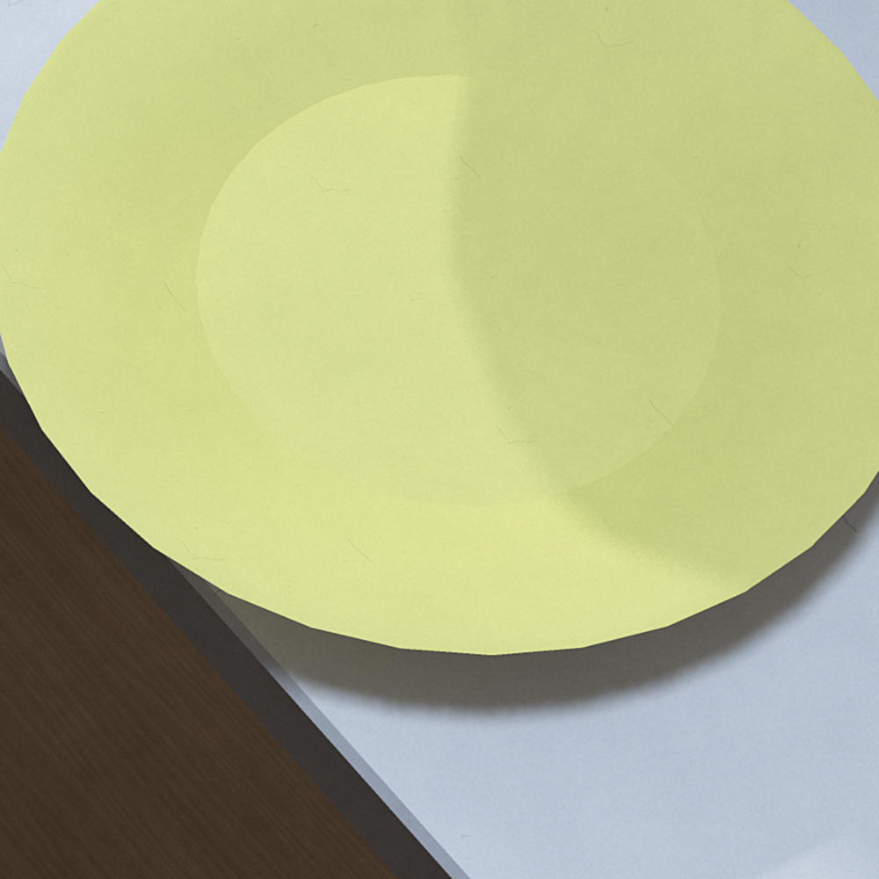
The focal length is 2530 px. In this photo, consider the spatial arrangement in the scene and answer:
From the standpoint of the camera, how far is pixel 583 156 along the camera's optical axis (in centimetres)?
55.8

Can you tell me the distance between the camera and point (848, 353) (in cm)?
52.1

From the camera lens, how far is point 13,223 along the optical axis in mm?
517

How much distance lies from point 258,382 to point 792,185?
12.4 centimetres

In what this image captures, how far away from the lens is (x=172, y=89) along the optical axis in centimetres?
54.9

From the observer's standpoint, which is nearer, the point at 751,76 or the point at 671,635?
the point at 671,635

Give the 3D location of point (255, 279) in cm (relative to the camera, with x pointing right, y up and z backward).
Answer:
(-3.9, 3.4, -53.5)

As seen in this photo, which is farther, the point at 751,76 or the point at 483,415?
the point at 751,76

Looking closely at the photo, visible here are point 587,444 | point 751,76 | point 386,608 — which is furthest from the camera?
point 751,76

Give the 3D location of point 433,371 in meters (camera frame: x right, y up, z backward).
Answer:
(-0.001, 0.014, -0.526)

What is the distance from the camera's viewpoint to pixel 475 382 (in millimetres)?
525

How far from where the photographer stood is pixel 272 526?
49.3 centimetres

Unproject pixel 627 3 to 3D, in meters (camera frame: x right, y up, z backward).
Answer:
(0.042, 0.098, -0.569)

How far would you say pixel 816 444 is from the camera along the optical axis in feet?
1.667

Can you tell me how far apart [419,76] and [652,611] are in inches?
5.91

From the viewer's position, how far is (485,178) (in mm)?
553

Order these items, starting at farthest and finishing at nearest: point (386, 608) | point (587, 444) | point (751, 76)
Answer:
1. point (751, 76)
2. point (587, 444)
3. point (386, 608)

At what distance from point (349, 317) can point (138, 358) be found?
0.046 m

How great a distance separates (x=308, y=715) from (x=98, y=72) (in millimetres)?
150

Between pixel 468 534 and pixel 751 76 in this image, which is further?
pixel 751 76

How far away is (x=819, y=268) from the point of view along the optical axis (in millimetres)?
536

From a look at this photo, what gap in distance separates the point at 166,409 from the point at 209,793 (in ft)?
2.608
